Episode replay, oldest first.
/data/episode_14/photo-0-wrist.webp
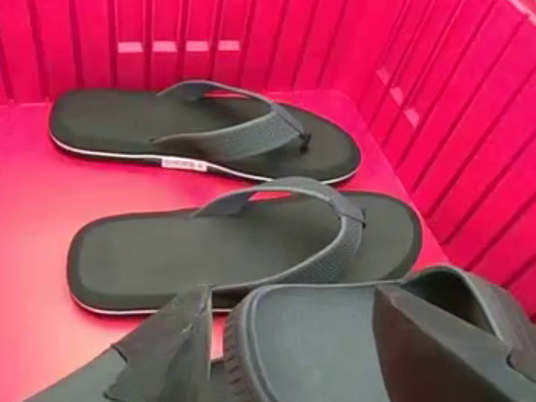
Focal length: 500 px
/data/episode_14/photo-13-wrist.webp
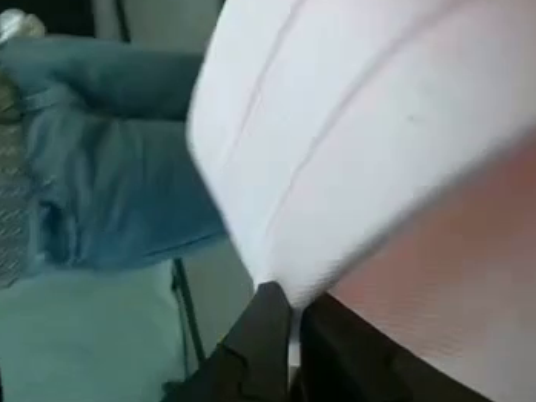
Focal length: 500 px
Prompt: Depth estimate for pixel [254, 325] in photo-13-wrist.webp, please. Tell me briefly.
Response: The depth of pixel [254, 325] in photo-13-wrist.webp is 8.0 cm.

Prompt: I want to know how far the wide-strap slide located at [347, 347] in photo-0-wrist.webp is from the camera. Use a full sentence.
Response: From where the picture was taken, the wide-strap slide located at [347, 347] in photo-0-wrist.webp is about 25.5 cm away.

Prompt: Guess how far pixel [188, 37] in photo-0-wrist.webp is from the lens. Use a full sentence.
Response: The distance from the camera to pixel [188, 37] in photo-0-wrist.webp comes out to 47.2 cm.

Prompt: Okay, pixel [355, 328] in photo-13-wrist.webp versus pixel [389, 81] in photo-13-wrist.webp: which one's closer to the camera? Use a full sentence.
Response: Comparing pixel [355, 328] in photo-13-wrist.webp with pixel [389, 81] in photo-13-wrist.webp, the nearer to the camera is pixel [355, 328] in photo-13-wrist.webp.

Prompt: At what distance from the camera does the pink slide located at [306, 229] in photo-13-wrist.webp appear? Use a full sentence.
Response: The estimated depth of the pink slide located at [306, 229] in photo-13-wrist.webp from the camera is 11.3 cm.

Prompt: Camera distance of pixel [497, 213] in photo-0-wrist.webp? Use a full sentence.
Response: The camera sees pixel [497, 213] in photo-0-wrist.webp at a depth of 39.3 cm.

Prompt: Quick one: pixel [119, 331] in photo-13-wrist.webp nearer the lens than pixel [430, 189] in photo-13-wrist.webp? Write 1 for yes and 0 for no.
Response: 0

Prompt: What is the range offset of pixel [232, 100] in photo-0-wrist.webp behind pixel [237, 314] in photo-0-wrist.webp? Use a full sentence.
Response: Pixel [232, 100] in photo-0-wrist.webp sits deeper in the scene than pixel [237, 314] in photo-0-wrist.webp, by 25.1 cm.

